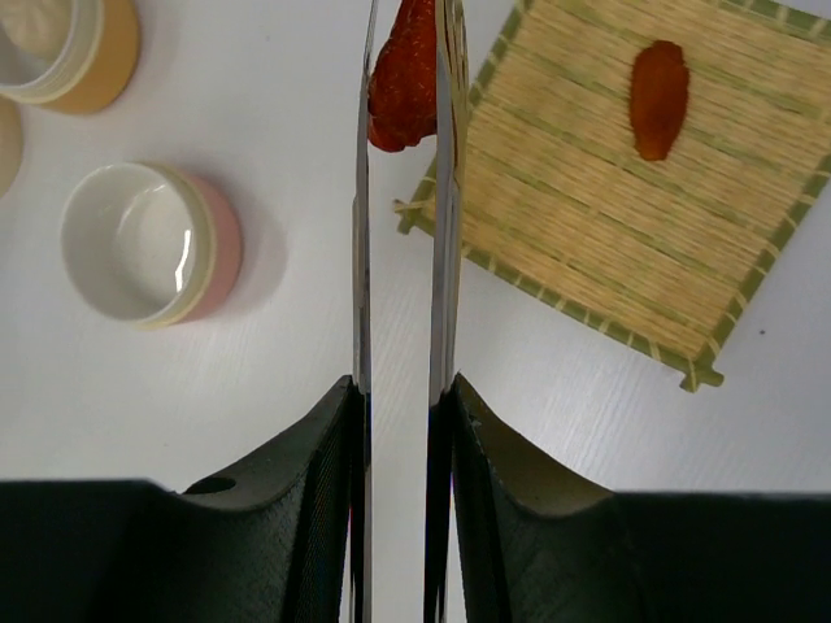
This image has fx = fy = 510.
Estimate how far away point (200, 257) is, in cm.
33.0
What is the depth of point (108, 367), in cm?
41.1
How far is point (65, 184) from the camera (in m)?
0.407
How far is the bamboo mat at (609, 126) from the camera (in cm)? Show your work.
Actual size: about 21.1 cm
Edges: (486, 62), (798, 225)
Apparent size = sqrt((798 - 486)^2 + (225 - 62)^2) = 352 px
Depth = focal length * actual size / apparent size = 510 * 21.1 / 352 = 30.6 cm
